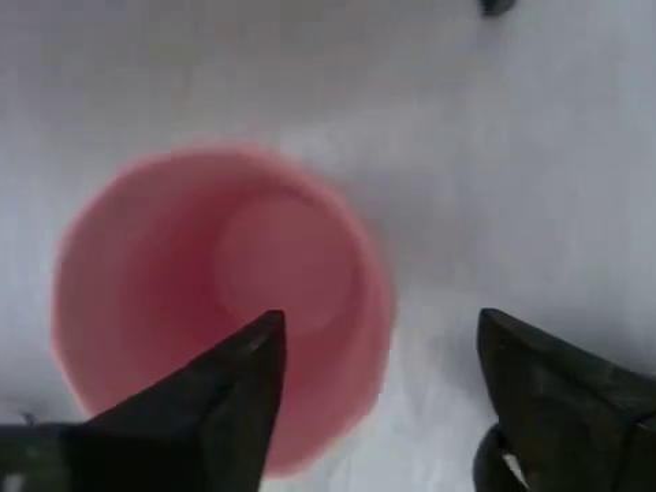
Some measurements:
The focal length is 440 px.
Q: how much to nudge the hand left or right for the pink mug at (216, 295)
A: 0.070 m to the left
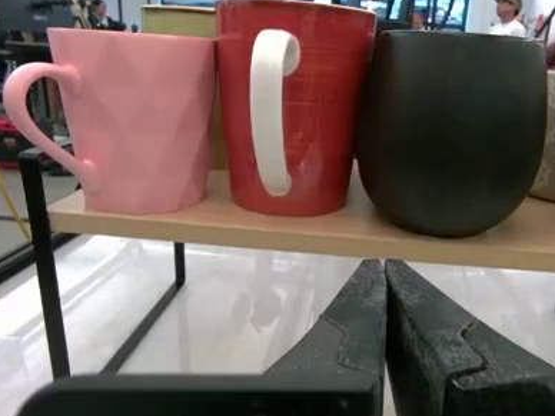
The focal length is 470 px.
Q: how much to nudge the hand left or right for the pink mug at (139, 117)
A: 0.122 m to the left
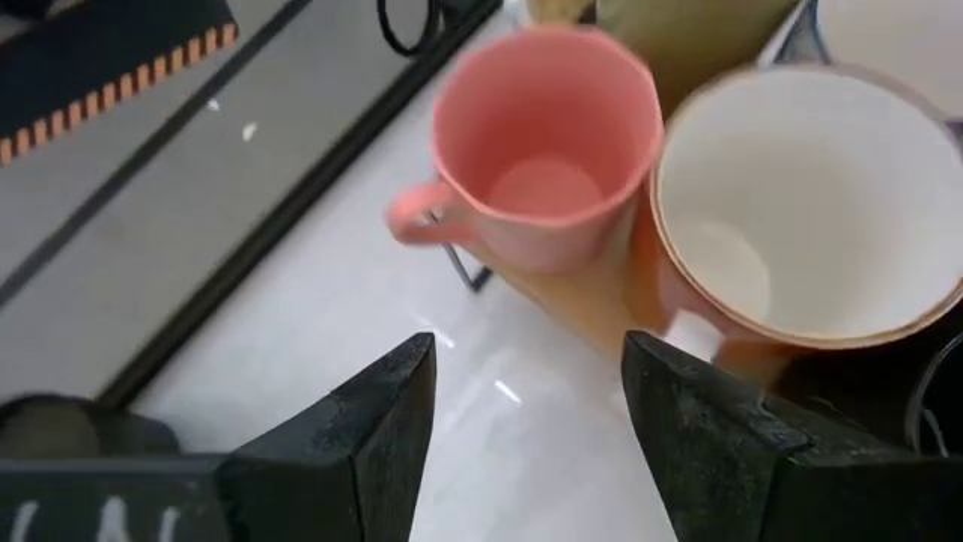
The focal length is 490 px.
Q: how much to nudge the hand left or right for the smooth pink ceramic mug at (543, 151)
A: 0.020 m to the right
